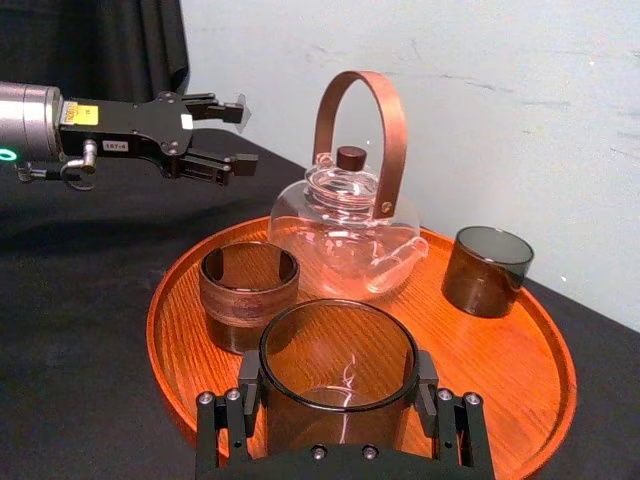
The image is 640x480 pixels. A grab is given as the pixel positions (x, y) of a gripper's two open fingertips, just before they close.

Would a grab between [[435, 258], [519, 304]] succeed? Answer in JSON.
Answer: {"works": true}

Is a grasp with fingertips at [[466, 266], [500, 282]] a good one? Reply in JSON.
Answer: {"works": false, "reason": "too_narrow"}

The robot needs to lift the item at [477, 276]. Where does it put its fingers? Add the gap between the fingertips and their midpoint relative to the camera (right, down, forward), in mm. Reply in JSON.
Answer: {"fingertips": [[438, 257], [535, 287]], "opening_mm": 87, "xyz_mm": [148, 24, 357]}

